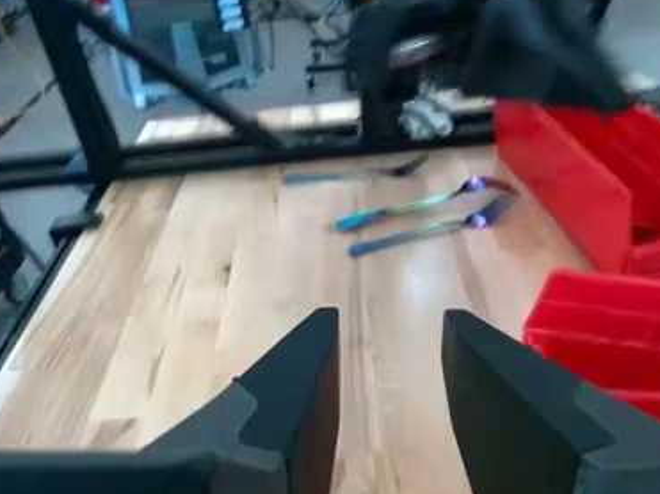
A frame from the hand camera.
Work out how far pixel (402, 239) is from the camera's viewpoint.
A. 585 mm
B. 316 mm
A
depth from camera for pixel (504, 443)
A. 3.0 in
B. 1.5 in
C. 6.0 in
A
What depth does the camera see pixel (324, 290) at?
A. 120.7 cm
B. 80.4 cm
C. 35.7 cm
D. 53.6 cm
D
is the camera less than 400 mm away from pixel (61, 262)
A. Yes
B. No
B
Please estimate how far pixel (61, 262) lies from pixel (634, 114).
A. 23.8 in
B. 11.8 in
A
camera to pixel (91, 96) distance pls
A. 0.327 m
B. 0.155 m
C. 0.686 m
C
